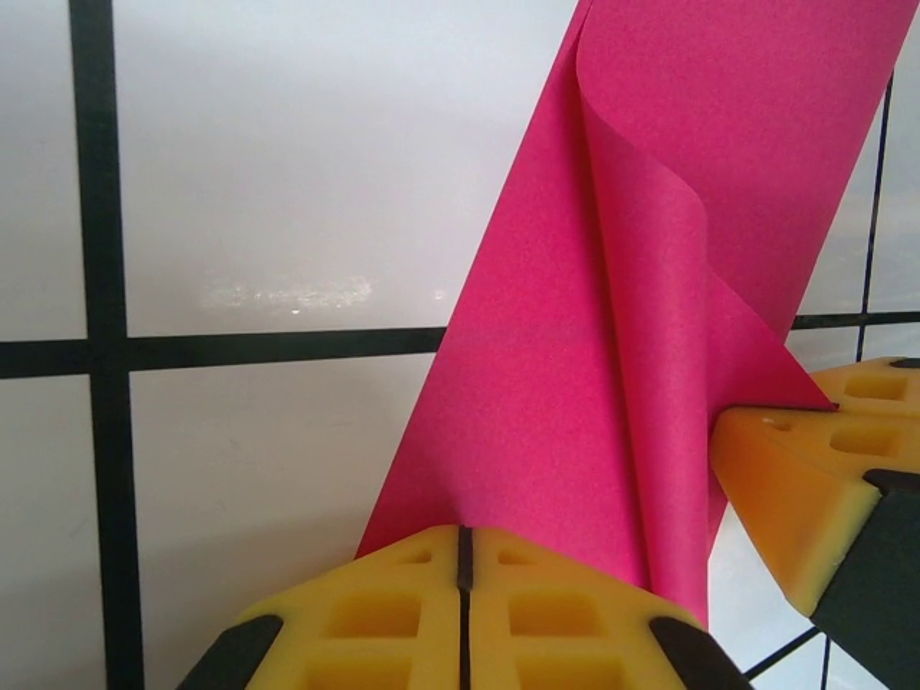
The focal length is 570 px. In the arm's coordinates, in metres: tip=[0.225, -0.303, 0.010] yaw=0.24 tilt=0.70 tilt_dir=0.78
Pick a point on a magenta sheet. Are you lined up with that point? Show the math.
Magenta sheet: at (577, 408)
Going straight down, the gripper lands at: (454, 547)
Error right in the image ≈ 0.028 m
Error up in the image ≈ 0.020 m
Image right, in the arm's axes = (cos(yaw), sin(yaw)) = (cos(0.24), sin(0.24)) = (0.971, 0.238)
Image up, in the arm's axes = (-sin(yaw), cos(yaw)) = (-0.238, 0.971)
Move = error right · image right + error up · image up = 0.028 · (0.971, 0.238) + 0.020 · (-0.238, 0.971) = (0.022, 0.026) m
Goal = tip + move = (0.225, -0.303) + (0.022, 0.026) = (0.247, -0.277) m
Distance to move = √(0.022² + 0.026²) = 0.034 m
Lined up (within 0.02 m)? 0.034 ≥ 0.02, so no
